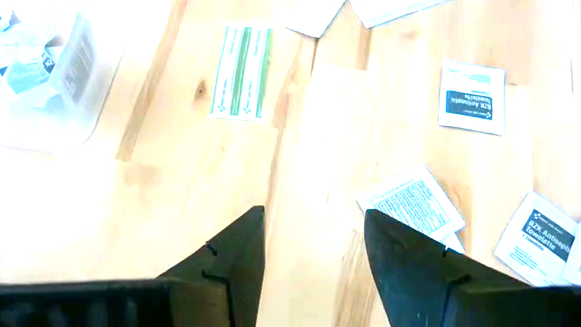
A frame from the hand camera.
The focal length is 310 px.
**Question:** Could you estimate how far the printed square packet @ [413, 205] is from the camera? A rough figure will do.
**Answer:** ~8 in.

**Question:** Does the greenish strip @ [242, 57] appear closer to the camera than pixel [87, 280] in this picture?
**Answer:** No.

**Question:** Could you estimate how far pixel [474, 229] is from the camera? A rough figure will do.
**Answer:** ~8 in.

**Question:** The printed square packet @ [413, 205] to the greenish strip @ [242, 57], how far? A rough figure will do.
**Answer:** ~7 in.

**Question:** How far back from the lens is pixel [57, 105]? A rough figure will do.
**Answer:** ~8 in.

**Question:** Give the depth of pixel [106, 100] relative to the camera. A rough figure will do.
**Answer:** ~9 in.

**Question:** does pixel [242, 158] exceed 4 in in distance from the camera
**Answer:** Yes.

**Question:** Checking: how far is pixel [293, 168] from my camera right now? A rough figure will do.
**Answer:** ~9 in.

